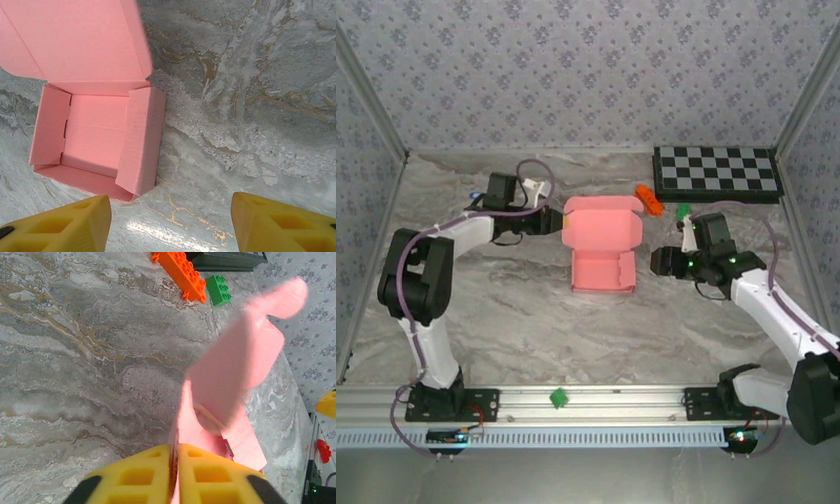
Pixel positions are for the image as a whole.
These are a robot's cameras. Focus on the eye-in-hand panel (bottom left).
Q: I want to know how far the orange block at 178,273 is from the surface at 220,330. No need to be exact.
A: 12 centimeters
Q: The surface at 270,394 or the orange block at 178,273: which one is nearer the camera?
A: The orange block at 178,273
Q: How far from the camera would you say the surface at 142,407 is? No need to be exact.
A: 21 centimeters
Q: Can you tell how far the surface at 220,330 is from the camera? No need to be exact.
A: 36 centimeters
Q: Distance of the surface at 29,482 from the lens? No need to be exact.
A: 13 centimeters
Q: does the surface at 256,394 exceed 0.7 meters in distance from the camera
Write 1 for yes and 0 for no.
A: 0
